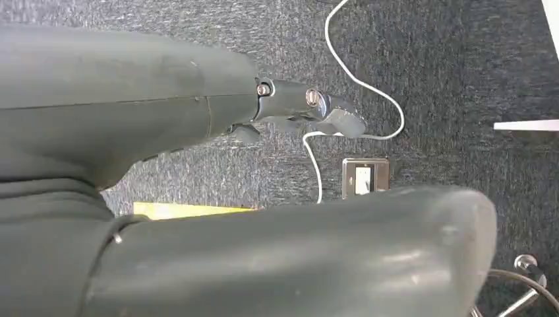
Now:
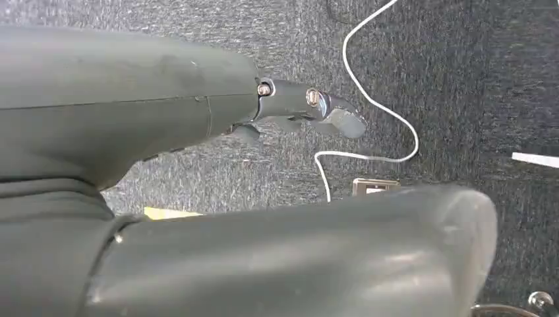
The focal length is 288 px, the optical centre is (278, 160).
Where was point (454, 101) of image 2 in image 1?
[436, 76]
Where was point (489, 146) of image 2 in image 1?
[472, 118]
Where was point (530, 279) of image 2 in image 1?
[515, 243]
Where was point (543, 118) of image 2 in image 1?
[521, 88]
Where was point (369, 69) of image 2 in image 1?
[352, 48]
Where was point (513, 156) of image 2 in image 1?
[495, 127]
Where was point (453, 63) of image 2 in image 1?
[434, 38]
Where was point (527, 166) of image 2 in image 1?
[508, 135]
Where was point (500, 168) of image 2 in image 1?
[483, 139]
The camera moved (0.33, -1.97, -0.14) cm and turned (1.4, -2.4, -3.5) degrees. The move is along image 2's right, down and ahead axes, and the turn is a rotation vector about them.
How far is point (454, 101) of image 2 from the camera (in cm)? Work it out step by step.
Match in image 1: (436, 76)
Lens distortion: small
Without the rotation = (436, 76) rotated by (-1.4, 2.4, 3.5) degrees = (456, 92)
Parallax in y = 92 - 101 = -9 px, too small to triangulate
Depth ≈ 59.7 cm
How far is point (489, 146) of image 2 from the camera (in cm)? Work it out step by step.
Match in image 1: (472, 118)
Lens distortion: small
Without the rotation = (472, 118) rotated by (-1.4, 2.4, 3.5) degrees = (492, 137)
Parallax in y = 137 - 146 = -9 px, too small to triangulate
Depth ≈ 59.3 cm
